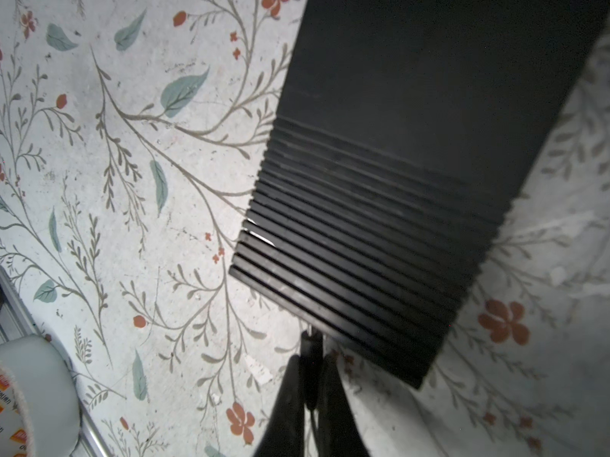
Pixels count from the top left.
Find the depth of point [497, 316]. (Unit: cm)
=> 8.1
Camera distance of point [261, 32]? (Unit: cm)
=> 10.2
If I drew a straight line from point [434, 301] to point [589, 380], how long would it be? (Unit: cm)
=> 5.7
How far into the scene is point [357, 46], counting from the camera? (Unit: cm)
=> 6.5
